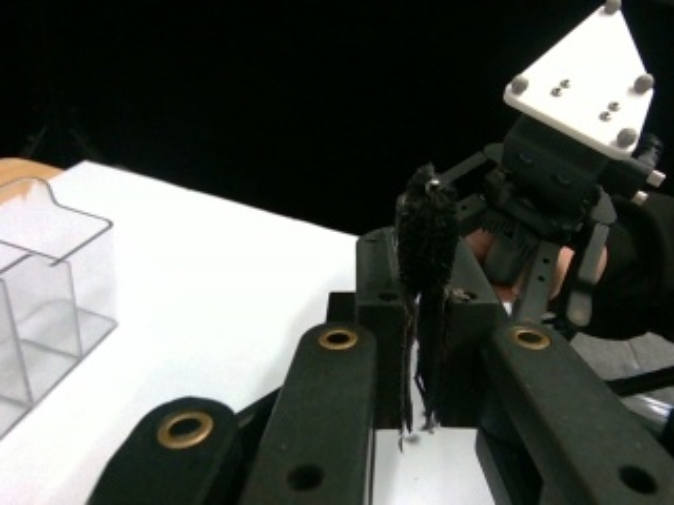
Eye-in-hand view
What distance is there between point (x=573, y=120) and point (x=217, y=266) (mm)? About 328mm
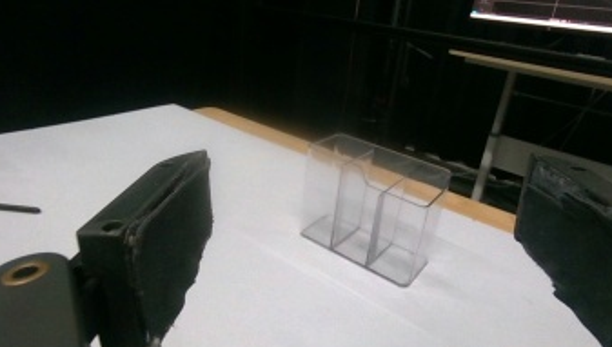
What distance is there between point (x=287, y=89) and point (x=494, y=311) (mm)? About 1450mm
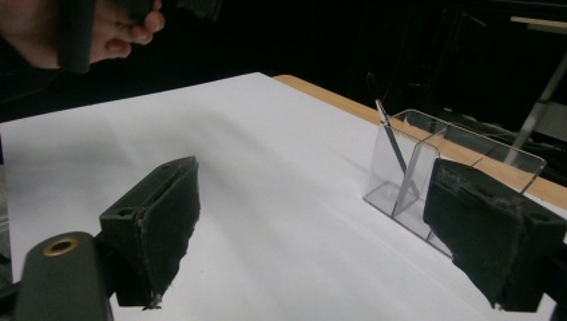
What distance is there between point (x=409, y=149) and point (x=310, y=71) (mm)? About 1201mm
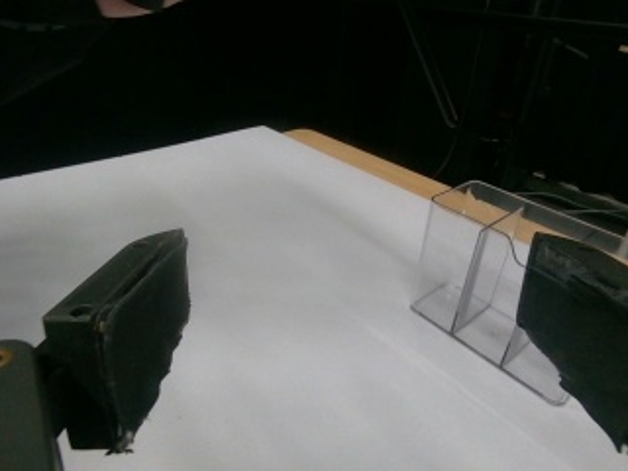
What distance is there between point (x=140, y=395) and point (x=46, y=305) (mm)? About 324mm
